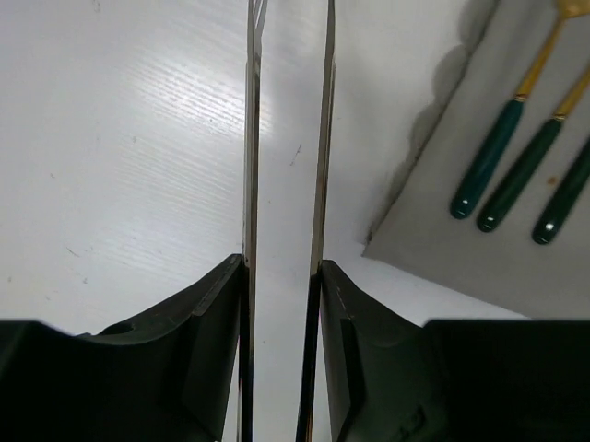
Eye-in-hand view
Work out how far point (428,382) is from the camera's viewpoint. (in cm)
Answer:
That's 3.6 centimeters.
Please tell me the depth of point (429,111) as seen from the camera. (in cm)
Answer:
23.4 centimeters from the camera.
What depth does the camera see point (225,262) at (cm)?
Answer:
Approximately 13.7 centimeters.
how far away is point (6,108) from point (429,111)
(in cm)
Answer:
Approximately 27.7 centimeters.
Which sits in front relative to the camera, point (548,35) or point (93,305)?
Answer:
Point (548,35) is nearer.
